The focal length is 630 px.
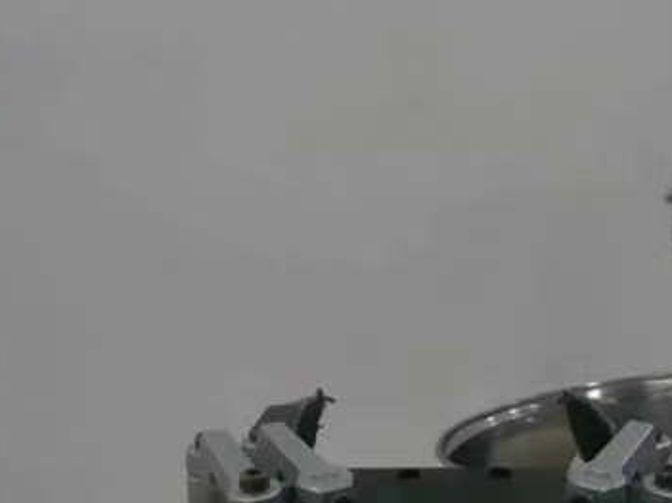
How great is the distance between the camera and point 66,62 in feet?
2.21

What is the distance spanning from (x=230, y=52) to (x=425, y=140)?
0.23 meters

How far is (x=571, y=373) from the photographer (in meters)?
0.68

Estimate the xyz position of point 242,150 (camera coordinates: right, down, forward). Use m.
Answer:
(-0.096, -0.106, 0.681)

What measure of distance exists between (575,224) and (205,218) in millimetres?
407

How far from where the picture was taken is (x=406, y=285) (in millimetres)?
683

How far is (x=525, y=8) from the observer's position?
70.4 cm

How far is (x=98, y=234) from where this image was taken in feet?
2.19

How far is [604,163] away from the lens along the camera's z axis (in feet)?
2.29

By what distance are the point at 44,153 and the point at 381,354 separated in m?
0.40

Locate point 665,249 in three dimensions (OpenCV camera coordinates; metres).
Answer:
(0.383, -0.002, 0.691)

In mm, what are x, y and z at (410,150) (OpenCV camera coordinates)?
(84, -111, 690)

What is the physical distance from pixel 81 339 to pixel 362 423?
29.9 centimetres

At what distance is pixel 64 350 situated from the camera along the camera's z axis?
2.173ft

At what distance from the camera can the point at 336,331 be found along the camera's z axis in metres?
0.68

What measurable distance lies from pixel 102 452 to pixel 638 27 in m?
0.75

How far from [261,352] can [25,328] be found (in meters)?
0.23

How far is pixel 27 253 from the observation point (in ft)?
2.18
